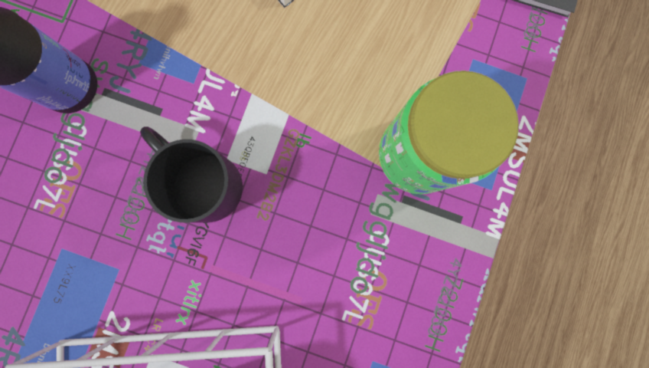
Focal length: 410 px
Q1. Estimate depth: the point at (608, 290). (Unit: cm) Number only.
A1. 115.7

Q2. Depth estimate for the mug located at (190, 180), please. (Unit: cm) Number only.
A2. 43.0

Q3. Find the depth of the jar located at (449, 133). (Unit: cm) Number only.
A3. 30.3

